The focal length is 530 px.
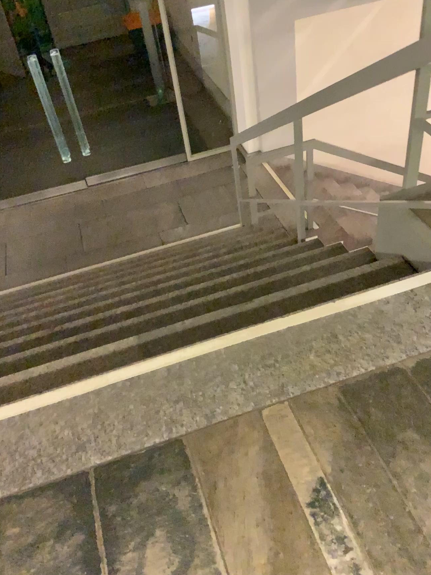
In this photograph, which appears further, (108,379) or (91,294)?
(91,294)

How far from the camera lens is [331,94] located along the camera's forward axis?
2.26m

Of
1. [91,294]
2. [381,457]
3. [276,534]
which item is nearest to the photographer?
[276,534]

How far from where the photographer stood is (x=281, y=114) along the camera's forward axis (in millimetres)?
2768

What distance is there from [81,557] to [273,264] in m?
1.77

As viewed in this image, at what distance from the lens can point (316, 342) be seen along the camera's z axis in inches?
69.5

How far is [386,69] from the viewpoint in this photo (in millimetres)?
1888

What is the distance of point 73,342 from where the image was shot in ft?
7.54

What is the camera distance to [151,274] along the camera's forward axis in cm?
341

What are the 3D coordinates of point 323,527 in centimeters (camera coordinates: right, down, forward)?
(27, 59, 133)

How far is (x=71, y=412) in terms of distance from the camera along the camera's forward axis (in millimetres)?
1689

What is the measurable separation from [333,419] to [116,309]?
1.44 meters

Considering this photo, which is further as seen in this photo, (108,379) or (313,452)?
(108,379)

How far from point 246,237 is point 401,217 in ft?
6.22

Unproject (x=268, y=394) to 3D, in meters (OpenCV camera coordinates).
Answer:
(0.16, 0.33, 1.63)

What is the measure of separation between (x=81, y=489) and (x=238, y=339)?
2.20 feet

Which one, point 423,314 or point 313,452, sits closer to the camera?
point 313,452

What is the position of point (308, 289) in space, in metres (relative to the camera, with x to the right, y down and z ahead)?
(0.38, 0.01, 2.19)

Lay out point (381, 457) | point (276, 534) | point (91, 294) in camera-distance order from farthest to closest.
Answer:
point (91, 294)
point (381, 457)
point (276, 534)

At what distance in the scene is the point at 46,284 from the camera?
4.08 m

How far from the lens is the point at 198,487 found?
1.44m

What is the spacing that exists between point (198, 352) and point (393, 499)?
74cm

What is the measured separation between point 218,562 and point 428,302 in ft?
3.57
